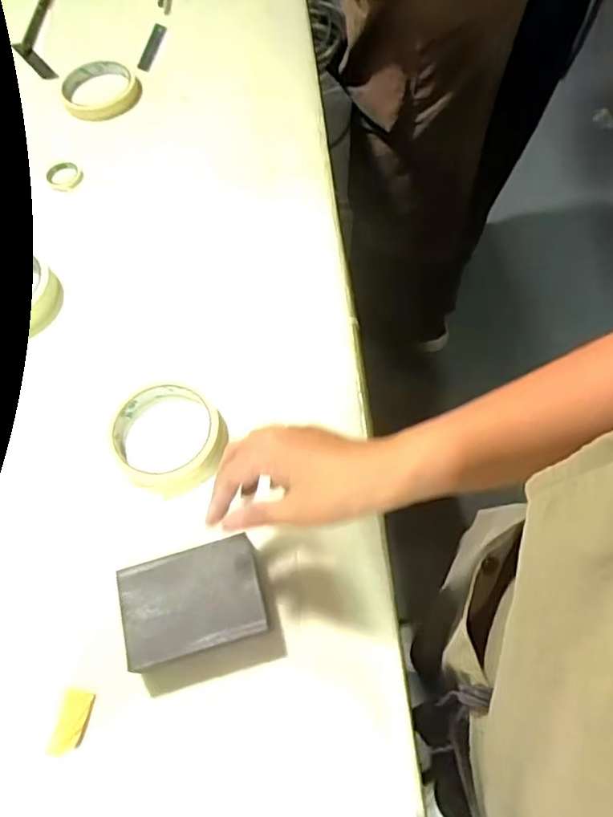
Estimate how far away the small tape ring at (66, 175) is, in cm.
65.9
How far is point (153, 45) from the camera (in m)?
0.753
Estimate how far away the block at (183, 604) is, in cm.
42.9
